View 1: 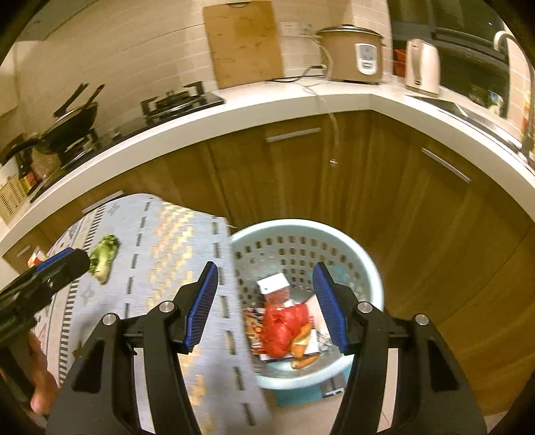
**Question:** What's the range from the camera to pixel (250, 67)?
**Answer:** The range from the camera to pixel (250, 67) is 75.4cm.

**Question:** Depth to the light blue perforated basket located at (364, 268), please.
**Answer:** From where the picture was taken, the light blue perforated basket located at (364, 268) is about 26.7cm away.

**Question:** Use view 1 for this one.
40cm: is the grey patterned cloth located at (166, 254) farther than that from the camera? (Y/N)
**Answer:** N

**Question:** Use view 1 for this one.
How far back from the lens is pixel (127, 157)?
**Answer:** The z-distance from the camera to pixel (127, 157) is 34.6cm.

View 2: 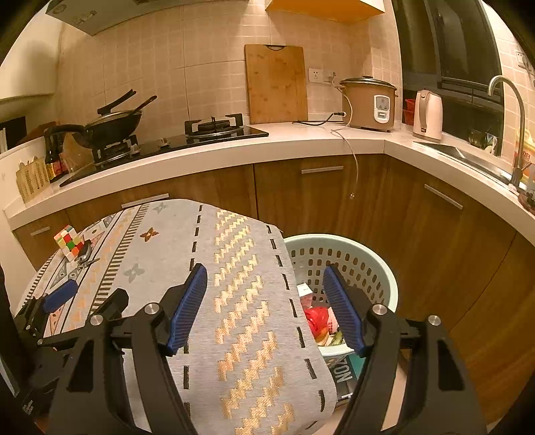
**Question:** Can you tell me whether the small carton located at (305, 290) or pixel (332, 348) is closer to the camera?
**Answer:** Depth-wise, of the small carton located at (305, 290) and pixel (332, 348), the nearer is pixel (332, 348).

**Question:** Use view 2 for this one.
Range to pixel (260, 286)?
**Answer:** The camera depth at pixel (260, 286) is 24.2cm.

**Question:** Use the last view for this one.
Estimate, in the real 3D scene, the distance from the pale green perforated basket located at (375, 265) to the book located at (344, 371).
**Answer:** distance from the pale green perforated basket located at (375, 265) to the book located at (344, 371) is roughly 27.5cm

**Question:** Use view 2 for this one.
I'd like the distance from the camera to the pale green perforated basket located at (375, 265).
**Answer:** Along the camera's viewing axis, the pale green perforated basket located at (375, 265) is 34.9cm out.

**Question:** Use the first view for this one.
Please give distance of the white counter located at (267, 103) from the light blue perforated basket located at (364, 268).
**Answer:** The distance separating the white counter located at (267, 103) and the light blue perforated basket located at (364, 268) is roughly 35.9cm.

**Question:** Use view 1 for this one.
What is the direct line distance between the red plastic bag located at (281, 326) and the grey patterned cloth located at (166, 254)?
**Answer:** A string stretched from the red plastic bag located at (281, 326) to the grey patterned cloth located at (166, 254) would measure 26.2cm.

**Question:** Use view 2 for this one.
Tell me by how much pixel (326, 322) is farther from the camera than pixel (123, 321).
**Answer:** From the camera, pixel (326, 322) is more distant than pixel (123, 321) by 32.4cm.

